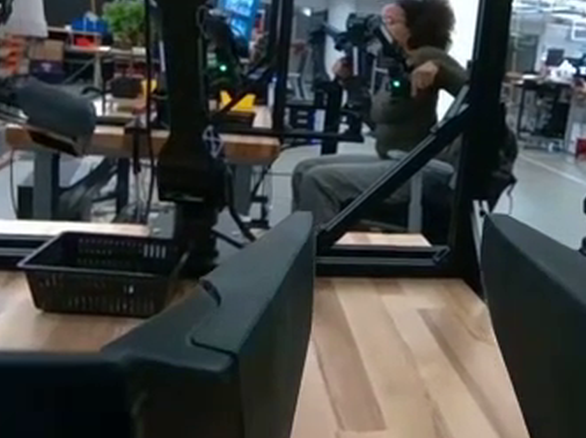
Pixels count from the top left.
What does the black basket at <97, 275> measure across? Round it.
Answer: Around 15 centimeters
